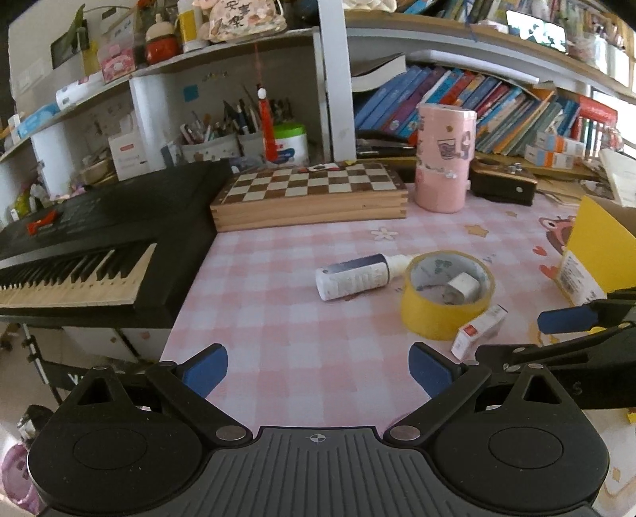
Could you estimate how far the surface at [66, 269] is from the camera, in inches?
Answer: 14.9 inches
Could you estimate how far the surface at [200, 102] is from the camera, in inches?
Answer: 26.6 inches
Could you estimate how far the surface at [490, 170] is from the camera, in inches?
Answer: 17.4 inches
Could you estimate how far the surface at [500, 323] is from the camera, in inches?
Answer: 8.9 inches
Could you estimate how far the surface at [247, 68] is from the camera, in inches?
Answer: 24.7 inches
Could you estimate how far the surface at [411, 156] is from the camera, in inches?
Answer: 21.4 inches
